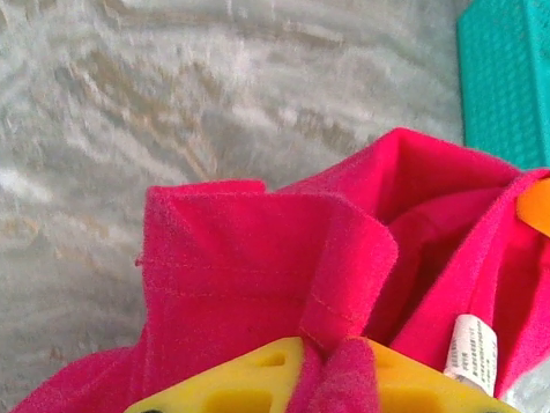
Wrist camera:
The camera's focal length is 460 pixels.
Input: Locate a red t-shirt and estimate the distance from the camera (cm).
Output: <251, 264>, 11.3 centimetres
